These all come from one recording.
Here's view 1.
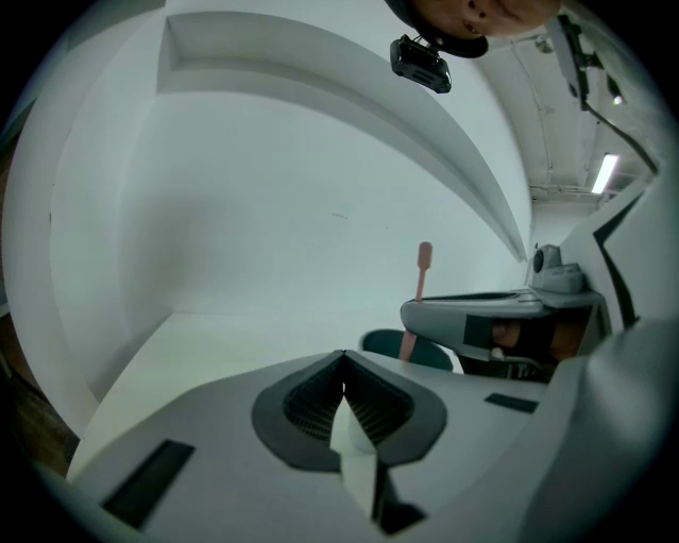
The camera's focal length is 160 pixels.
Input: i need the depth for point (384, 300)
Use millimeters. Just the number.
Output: 575
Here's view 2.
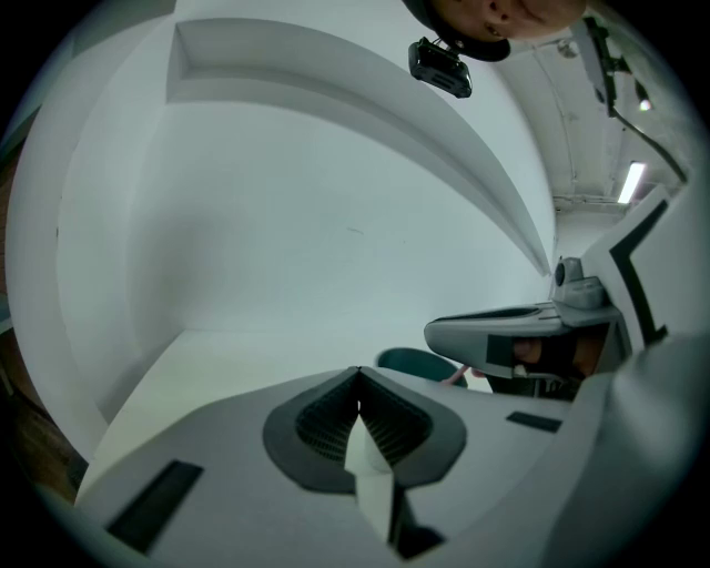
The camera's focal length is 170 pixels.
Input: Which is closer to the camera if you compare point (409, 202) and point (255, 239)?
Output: point (255, 239)
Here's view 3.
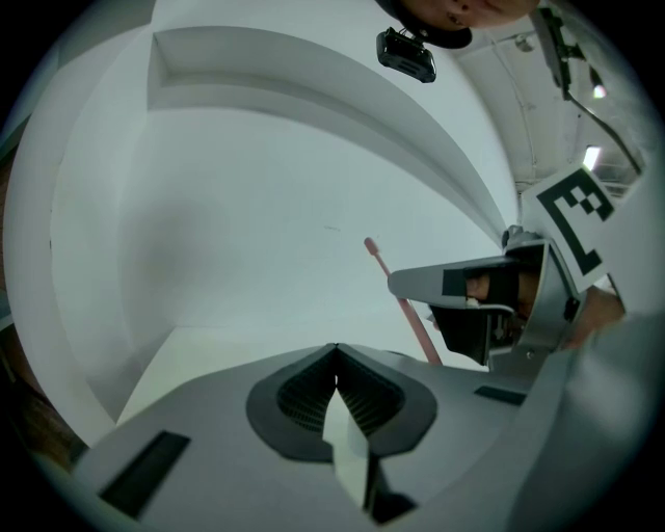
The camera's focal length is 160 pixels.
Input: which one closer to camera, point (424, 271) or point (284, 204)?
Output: point (424, 271)
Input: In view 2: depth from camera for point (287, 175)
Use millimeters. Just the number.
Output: 334
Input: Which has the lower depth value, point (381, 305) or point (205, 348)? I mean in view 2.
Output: point (205, 348)
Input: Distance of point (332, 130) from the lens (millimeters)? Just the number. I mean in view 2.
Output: 346
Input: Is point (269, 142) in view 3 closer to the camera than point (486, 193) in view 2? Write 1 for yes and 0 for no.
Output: 1
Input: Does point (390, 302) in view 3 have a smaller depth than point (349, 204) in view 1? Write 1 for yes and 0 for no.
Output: 0
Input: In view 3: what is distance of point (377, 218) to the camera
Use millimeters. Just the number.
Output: 505
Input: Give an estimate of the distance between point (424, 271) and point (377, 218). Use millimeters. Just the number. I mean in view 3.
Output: 427
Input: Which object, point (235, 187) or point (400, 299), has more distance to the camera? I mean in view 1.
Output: point (400, 299)
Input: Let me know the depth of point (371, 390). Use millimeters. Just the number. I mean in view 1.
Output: 75
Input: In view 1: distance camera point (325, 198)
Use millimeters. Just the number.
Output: 402
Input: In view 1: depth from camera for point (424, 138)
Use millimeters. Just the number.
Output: 505
